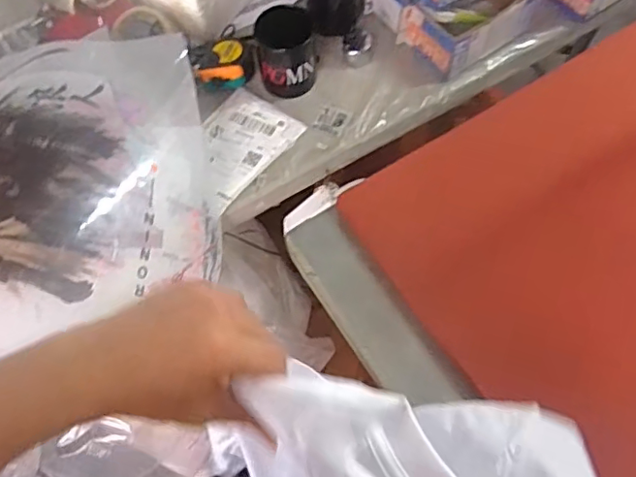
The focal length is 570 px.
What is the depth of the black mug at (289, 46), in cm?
79.6
